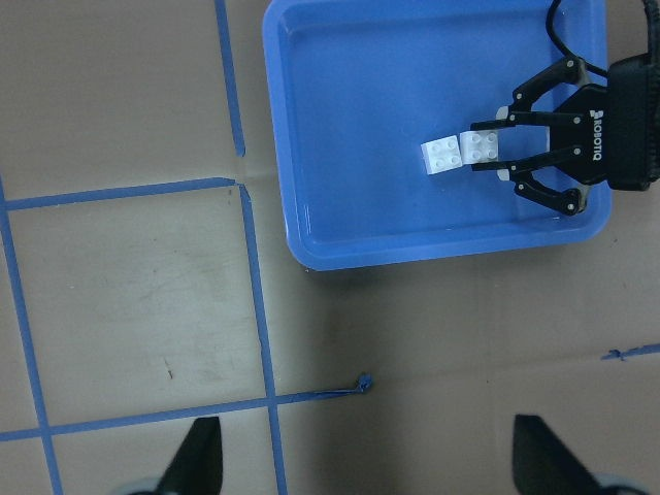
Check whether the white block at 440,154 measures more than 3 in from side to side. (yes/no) No.
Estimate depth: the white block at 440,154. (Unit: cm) I'd estimate 48.2 cm.
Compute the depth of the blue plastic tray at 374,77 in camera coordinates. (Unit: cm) It's roughly 48.7 cm from the lens.
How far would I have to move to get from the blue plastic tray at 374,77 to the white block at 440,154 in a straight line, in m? About 0.103 m, straight-line.
